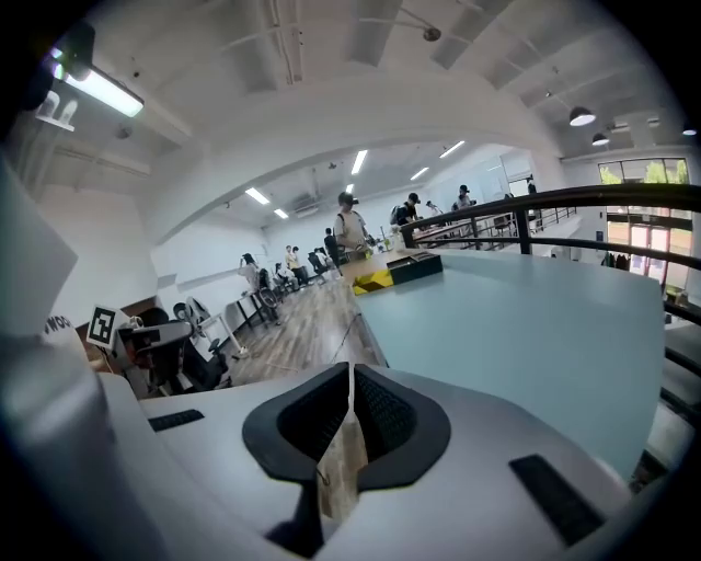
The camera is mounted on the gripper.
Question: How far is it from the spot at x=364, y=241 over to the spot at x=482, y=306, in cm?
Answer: Just about 190.5 cm.

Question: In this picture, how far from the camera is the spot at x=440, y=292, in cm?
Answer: It's about 53.9 cm away.

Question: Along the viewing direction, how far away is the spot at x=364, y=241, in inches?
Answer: The spot at x=364, y=241 sits about 85.4 in away.

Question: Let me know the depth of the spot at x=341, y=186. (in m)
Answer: 5.141 m.

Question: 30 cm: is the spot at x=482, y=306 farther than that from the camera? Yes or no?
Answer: Yes.

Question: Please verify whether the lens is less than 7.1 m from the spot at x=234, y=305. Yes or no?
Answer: Yes.

